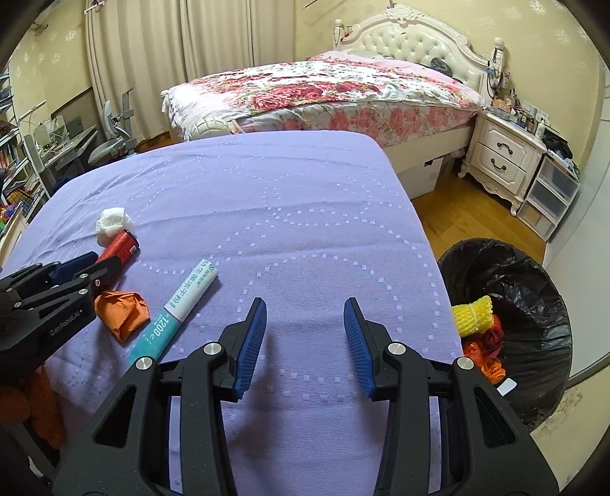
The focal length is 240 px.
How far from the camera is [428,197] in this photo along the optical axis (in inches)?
49.32

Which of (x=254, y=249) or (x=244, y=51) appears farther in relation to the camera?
(x=244, y=51)

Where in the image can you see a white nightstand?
(503,157)

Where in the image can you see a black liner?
[534, 305]

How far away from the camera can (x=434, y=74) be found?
3.581ft

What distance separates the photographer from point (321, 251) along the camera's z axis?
170 millimetres

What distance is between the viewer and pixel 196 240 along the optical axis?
7.26 inches

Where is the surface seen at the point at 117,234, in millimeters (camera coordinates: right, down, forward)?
(-171, -11, 163)

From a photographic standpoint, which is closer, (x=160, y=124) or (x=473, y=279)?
(x=473, y=279)

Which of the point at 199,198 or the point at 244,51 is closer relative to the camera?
the point at 199,198

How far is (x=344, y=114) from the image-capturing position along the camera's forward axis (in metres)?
0.609

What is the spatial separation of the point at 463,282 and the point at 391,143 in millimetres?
694

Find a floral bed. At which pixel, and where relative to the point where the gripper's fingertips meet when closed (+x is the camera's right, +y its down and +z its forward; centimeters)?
(324,95), offset (5.3, -46.5, 44.3)

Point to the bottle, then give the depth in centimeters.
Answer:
[122, 246], 15.7 centimeters

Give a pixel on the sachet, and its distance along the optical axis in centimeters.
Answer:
(179, 305), 13.3 centimeters

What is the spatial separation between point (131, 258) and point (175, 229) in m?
0.052

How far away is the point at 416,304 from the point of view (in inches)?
5.37

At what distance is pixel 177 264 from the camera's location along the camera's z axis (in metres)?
0.167

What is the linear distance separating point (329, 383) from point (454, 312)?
0.240 metres

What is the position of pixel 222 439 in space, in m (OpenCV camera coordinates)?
(-0.022, 0.052, 0.044)

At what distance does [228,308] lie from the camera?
142 millimetres

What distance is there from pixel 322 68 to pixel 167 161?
4.562 feet
